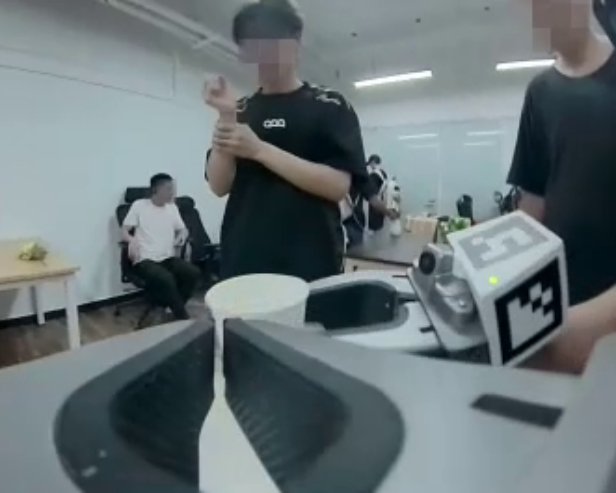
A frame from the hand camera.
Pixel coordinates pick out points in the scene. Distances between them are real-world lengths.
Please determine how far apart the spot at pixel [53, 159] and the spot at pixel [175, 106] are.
That's roughly 1.46 m.
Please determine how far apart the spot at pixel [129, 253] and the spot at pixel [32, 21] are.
That's roughly 2.14 m.
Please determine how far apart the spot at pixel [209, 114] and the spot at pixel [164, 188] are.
That's roughly 1.44 m.
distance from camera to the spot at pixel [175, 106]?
Close to 2.52 m.
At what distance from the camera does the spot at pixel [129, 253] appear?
Looks like 1.99 m.
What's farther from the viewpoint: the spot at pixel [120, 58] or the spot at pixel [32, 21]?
The spot at pixel [120, 58], by depth.
